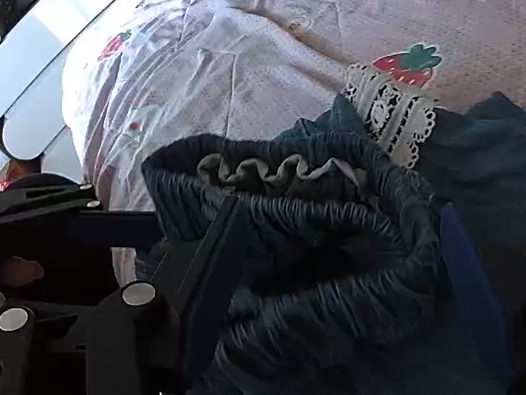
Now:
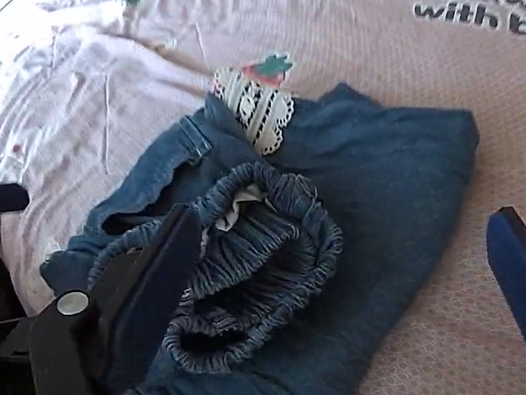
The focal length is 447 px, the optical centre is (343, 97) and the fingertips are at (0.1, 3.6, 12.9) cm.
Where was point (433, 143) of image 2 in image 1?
out of view
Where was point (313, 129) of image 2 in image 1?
[457, 150]
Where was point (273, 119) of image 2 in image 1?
[410, 132]
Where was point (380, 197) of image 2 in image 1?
out of view
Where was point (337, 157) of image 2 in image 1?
[483, 188]
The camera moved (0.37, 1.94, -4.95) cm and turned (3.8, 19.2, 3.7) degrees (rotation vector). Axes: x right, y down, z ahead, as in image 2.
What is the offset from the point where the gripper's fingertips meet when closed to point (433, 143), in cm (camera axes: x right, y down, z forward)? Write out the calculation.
Same point in image 1: out of view, so can't triangulate
Depth: about 21.7 cm
Right of the camera = (x - centre x) * depth / focal length = (433 - 343) * 21.7 / 447 = 4.4 cm
Down from the camera = (y - centre y) * depth / focal length = (143 - 97) * 21.7 / 447 = 2.2 cm
From the fingertips = (right, down, depth) - fingertips = (4.4, 2.2, 21.7) - (0.1, 3.6, 12.9) = (4.3, -1.4, 8.8) cm
Between the fingers? no
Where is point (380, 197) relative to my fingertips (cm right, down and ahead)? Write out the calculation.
Same point in image 1: out of view, so can't triangulate
Depth: about 21.2 cm
Right of the camera = (x - centre x) * depth / focal length = (380 - 343) * 21.2 / 447 = 1.8 cm
Down from the camera = (y - centre y) * depth / focal length = (197 - 97) * 21.2 / 447 = 4.7 cm
From the fingertips = (right, down, depth) - fingertips = (1.8, 4.7, 21.2) - (0.1, 3.6, 12.9) = (1.7, 1.1, 8.3) cm
Between the fingers? no
